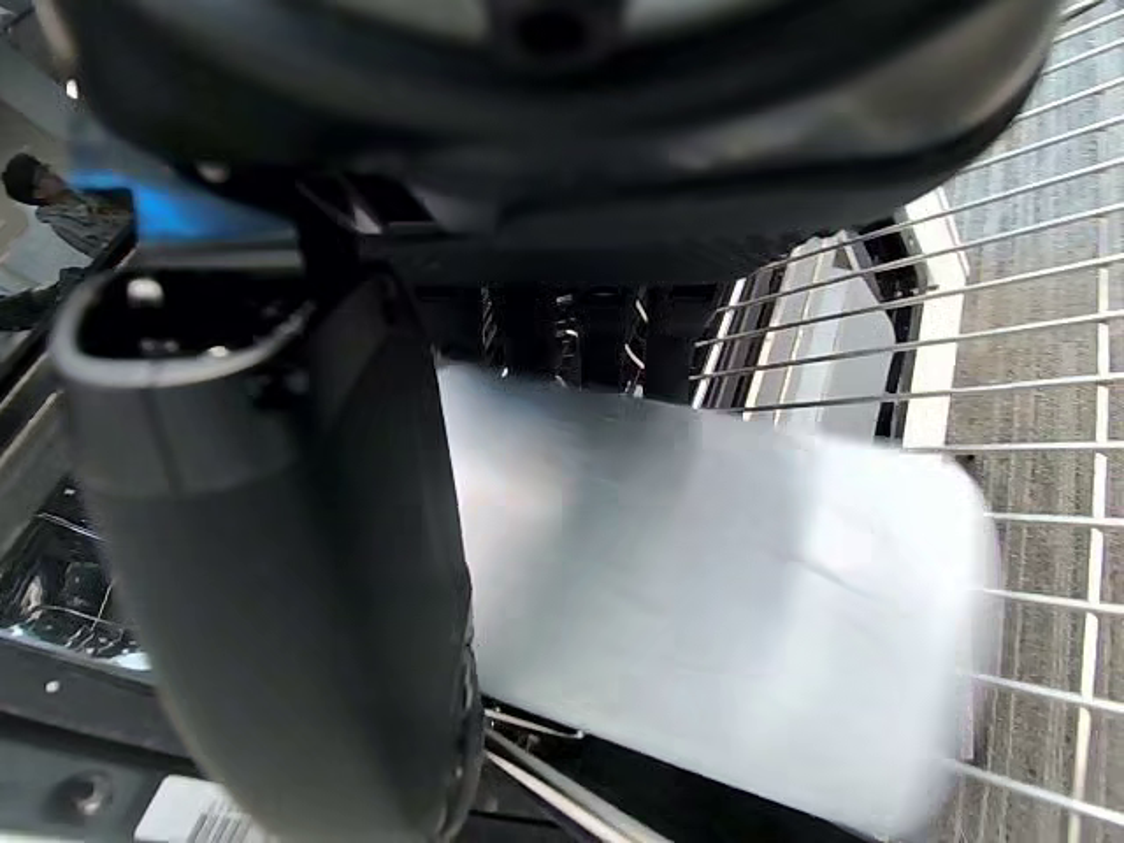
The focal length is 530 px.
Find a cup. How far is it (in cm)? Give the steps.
Position in the image: (705, 578)
Edge pixels: (670, 763), (736, 418)
Size in pixels = √((736 - 670)² + (763 - 418)²) = 351 px
Physical size ≈ 6.4 cm
Distance from the camera = focal length × physical size / size in pixels = 530 × 6.4 / 351 = 9.7 cm
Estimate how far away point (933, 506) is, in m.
0.10
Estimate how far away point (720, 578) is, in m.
0.10
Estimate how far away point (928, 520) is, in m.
0.10
